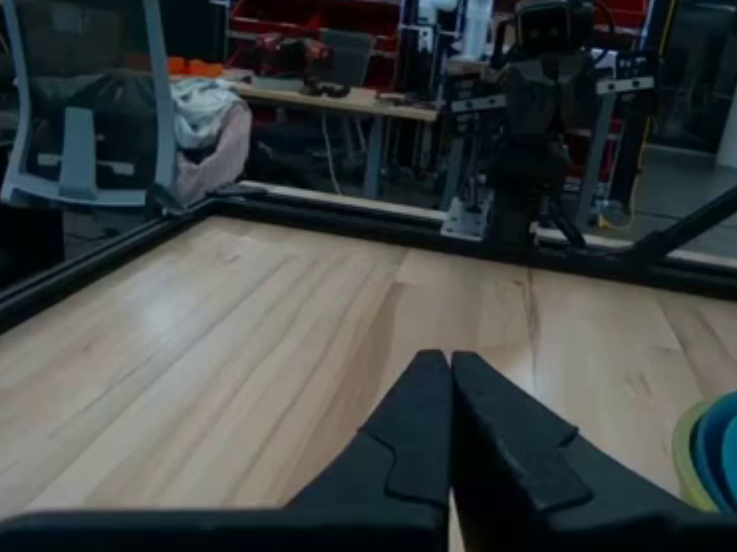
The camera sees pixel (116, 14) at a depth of 1.76 m.
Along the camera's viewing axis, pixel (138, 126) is 1.84 m out.
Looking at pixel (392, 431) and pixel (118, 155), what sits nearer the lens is pixel (392, 431).
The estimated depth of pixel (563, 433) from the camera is 0.07 m.
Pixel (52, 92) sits 1.87 m from the camera.
